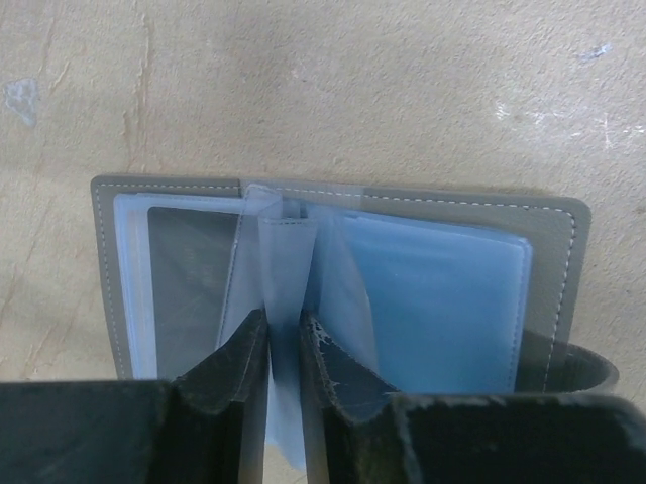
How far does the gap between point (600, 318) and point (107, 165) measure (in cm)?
17.2

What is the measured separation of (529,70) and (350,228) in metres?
0.065

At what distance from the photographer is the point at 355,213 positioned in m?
0.139

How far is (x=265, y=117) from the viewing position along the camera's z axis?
0.461ft

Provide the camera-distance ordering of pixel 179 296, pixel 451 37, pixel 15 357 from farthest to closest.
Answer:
pixel 15 357, pixel 179 296, pixel 451 37

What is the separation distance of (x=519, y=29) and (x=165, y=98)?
109 mm

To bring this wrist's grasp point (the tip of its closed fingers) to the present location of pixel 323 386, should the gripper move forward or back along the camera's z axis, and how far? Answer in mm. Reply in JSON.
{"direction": "back", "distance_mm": 67}

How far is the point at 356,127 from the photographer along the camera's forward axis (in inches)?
5.34

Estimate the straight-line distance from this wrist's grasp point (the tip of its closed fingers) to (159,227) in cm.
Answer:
5.9

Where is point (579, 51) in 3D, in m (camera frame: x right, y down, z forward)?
(0.067, -0.050, 0.119)

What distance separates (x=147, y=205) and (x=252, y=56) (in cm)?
6.4

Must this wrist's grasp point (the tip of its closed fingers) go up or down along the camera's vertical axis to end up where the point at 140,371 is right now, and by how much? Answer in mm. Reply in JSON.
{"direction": "down", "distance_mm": 26}

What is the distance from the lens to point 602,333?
136mm

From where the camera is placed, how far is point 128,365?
178 millimetres

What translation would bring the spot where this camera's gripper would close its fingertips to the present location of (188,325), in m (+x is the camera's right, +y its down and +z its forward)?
(-0.039, 0.004, 0.018)

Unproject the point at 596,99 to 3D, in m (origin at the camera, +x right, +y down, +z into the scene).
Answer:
(0.072, -0.038, 0.121)

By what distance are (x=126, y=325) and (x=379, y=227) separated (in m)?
0.111

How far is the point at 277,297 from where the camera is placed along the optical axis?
137 millimetres

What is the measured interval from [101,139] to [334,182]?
88 mm

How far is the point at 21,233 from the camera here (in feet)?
0.574

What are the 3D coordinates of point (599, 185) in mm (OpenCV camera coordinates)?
(76, -16, 126)

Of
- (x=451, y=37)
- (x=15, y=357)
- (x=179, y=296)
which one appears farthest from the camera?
(x=15, y=357)

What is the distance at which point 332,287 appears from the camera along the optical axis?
5.49 inches

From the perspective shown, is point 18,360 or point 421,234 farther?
point 18,360

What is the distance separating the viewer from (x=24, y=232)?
0.174 meters

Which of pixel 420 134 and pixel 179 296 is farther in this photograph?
pixel 179 296
